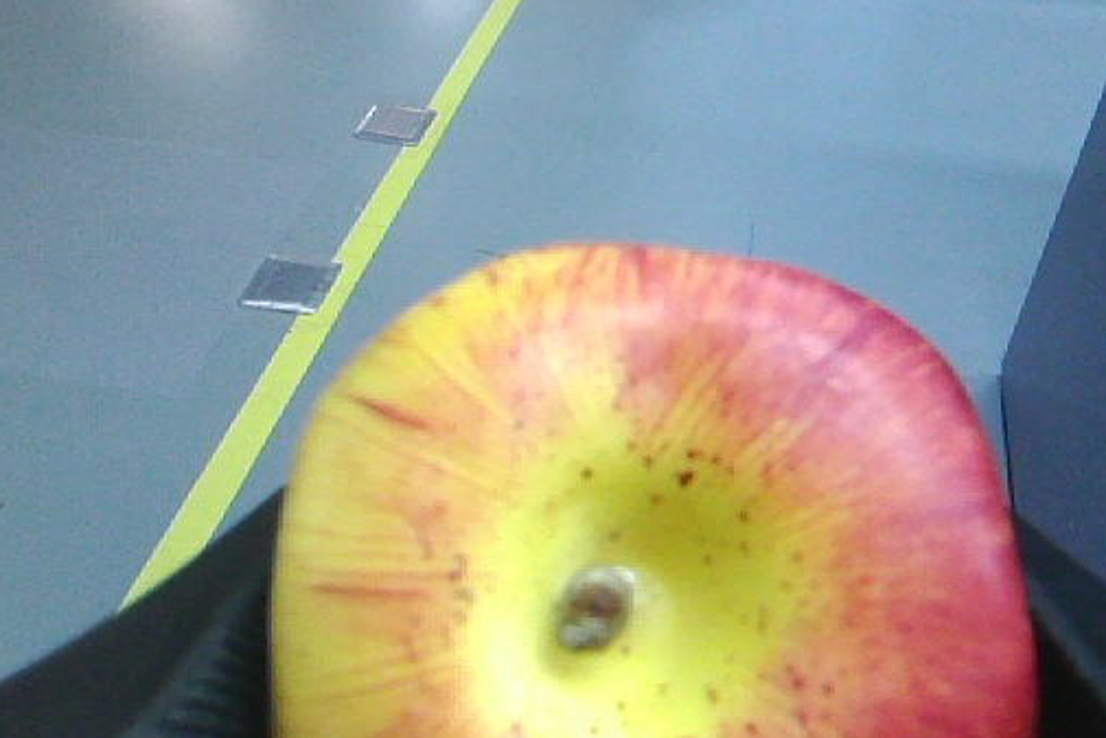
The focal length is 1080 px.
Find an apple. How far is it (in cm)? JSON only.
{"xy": [649, 544], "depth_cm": 9.0}
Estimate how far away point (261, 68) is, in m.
2.126
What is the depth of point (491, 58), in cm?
218.1
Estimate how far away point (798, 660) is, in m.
0.084
